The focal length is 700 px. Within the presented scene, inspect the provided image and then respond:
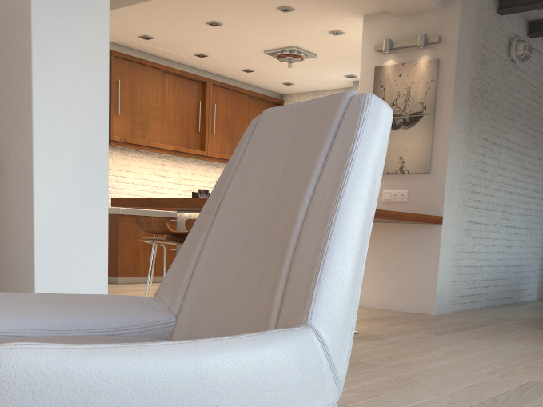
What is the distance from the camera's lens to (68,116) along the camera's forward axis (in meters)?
3.57

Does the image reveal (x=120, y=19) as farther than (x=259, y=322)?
Yes

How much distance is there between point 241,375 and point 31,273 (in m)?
2.59

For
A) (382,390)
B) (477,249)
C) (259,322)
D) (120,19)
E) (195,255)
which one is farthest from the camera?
(120,19)

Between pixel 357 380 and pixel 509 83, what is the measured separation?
5269 millimetres

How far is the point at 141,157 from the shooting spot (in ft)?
31.5

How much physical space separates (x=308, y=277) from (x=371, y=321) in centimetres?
454

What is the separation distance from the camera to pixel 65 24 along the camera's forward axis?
11.7ft

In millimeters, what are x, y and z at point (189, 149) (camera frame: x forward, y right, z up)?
(9656, -1089, 700)

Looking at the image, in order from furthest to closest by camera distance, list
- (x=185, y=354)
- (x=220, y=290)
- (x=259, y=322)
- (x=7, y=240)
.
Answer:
1. (x=7, y=240)
2. (x=220, y=290)
3. (x=259, y=322)
4. (x=185, y=354)

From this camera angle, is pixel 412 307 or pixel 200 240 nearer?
pixel 200 240

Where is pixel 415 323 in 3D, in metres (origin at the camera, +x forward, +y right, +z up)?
(5.80, 1.21, -0.99)

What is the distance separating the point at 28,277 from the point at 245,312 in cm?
220

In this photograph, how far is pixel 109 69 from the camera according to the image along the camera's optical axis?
8666 millimetres

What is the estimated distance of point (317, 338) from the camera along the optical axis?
1.30 metres

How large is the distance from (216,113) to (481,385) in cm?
735

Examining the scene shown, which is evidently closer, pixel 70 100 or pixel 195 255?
pixel 195 255

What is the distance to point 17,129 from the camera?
3485mm

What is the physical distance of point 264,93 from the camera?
10946 mm

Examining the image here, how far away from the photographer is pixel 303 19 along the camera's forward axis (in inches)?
295

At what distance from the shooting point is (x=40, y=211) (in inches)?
135

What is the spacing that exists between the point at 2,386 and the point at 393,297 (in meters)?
6.23

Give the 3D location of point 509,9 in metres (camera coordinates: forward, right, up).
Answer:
(7.21, 2.27, 1.81)
